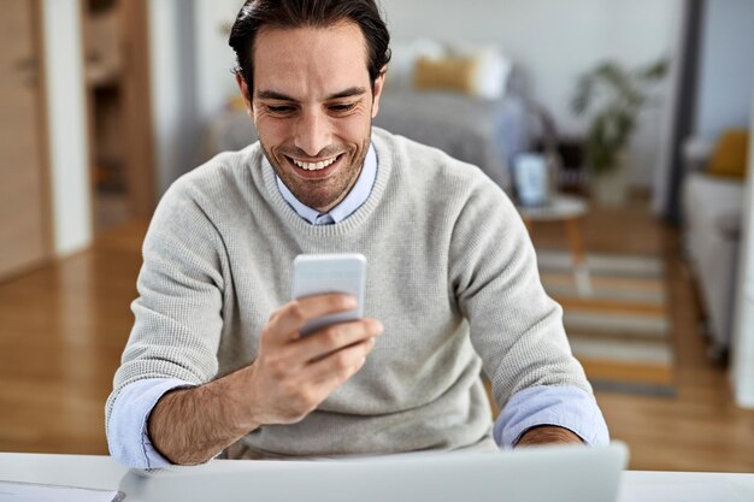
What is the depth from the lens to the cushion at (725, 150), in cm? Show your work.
Edge pixels: (732, 128), (732, 178)
Physical span across the line of sight ≈ 24.9 cm
Span in the image = 178 - 128 = 50 px
Focal length ≈ 930 px
Depth = focal length × physical span / span in the image = 930 × 24.9 / 50 = 463.1 cm
